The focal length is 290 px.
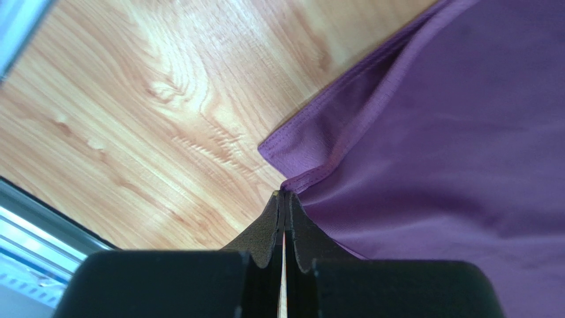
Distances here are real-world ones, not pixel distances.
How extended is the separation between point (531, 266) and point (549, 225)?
0.180 ft

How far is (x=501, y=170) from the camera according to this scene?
0.19 meters

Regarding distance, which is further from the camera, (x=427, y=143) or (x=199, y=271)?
(x=427, y=143)

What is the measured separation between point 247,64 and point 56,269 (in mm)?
313

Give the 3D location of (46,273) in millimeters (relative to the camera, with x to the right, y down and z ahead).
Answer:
(-258, 120, 305)

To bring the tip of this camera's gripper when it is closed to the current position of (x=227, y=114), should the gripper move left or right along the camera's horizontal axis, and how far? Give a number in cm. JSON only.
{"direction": "left", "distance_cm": 3.8}

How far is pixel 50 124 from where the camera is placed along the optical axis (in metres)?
0.20

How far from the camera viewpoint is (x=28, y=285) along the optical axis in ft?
1.05

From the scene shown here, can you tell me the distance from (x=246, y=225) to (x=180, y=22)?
0.16 m

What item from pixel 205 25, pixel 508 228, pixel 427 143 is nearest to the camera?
pixel 205 25

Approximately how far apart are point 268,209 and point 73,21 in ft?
0.51

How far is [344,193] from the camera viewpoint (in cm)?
20.7

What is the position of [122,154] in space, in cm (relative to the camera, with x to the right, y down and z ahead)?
(-12.1, -0.6, 21.1)

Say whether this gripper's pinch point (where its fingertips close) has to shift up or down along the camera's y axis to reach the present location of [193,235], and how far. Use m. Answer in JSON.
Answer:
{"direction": "down", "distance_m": 0.047}

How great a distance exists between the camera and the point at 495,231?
0.720 feet

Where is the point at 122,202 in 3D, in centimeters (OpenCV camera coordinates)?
(-13.8, 3.4, 24.0)

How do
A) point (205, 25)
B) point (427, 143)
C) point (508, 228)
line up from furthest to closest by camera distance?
point (508, 228) > point (427, 143) > point (205, 25)

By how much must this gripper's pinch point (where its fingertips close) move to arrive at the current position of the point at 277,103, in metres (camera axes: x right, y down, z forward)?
(-0.005, -0.055, 0.031)

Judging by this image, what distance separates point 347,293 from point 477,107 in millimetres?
184

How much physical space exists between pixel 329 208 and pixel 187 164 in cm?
11.1

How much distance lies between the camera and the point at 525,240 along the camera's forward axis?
0.729ft

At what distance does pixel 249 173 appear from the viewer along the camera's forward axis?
0.701ft

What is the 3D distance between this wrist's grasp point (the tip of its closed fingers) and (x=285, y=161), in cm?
5.7

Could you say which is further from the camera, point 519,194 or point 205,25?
point 519,194

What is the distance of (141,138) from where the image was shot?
20.1cm

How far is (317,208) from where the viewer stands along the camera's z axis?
0.701 ft
